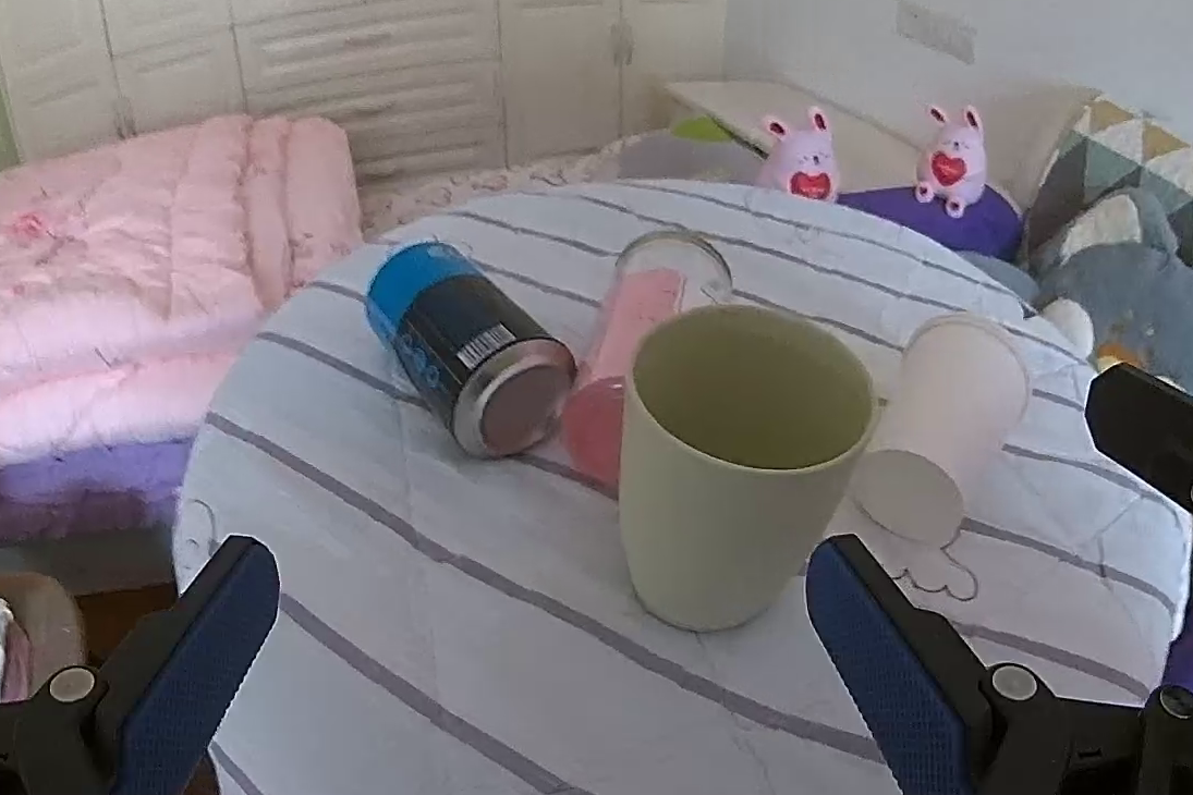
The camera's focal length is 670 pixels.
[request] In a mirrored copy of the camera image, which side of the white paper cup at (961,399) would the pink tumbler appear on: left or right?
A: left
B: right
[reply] B
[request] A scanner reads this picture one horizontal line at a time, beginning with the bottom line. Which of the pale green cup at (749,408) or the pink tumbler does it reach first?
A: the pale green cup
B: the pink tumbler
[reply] A
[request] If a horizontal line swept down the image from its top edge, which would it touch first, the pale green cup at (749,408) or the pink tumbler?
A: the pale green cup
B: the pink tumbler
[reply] B
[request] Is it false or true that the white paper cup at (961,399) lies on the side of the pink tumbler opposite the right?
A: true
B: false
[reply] B
